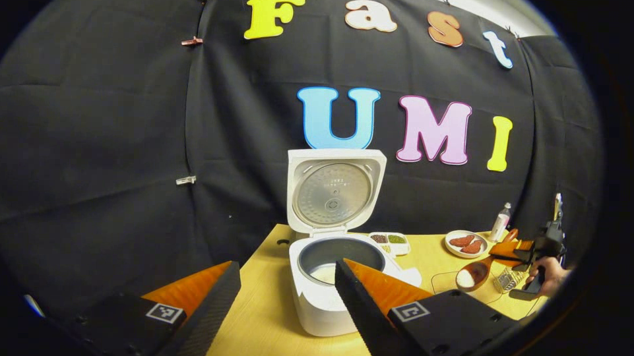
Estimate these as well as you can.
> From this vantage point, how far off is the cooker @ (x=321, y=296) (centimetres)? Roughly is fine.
32cm
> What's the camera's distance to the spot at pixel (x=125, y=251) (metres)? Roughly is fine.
0.47m
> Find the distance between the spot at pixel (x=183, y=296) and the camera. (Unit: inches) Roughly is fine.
3in
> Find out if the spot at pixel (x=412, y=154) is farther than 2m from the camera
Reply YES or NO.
NO
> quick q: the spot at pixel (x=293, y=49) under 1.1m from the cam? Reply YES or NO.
YES
